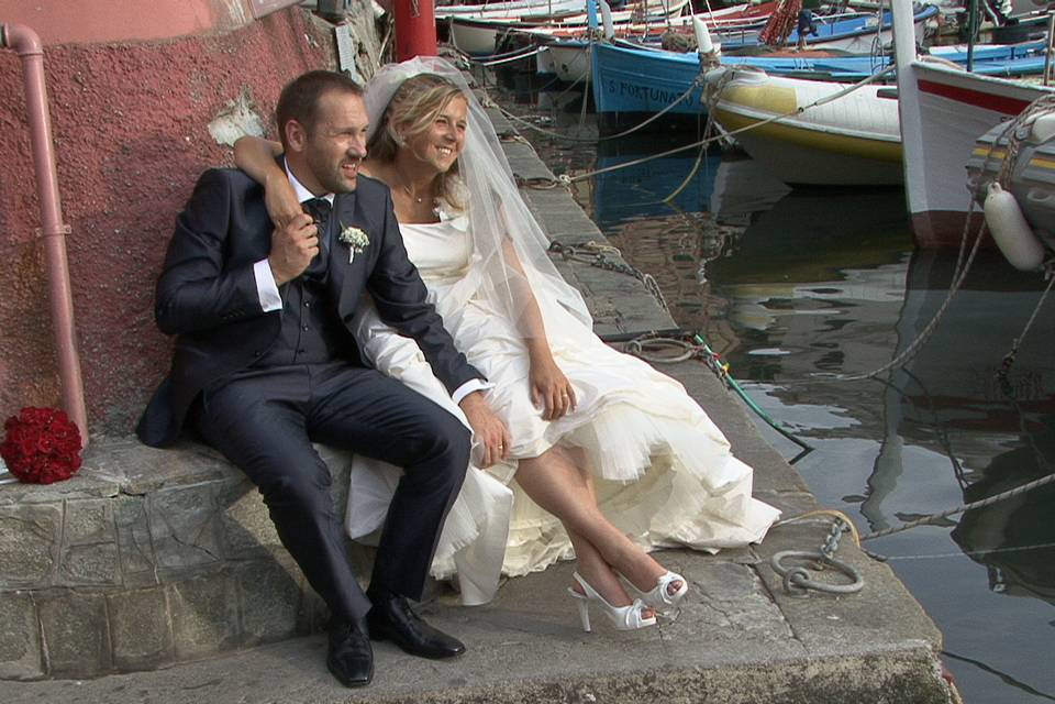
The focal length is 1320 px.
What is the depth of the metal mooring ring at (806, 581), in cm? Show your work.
Edge pixels: (773, 569), (862, 575)
True size ≈ 23.9 cm
Size in pixels = sqrt((862 - 773)^2 + (575 - 569)^2) = 89 px
Distance = focal length * true size / size in pixels = 1320 * 23.9 / 89 = 354.5 cm
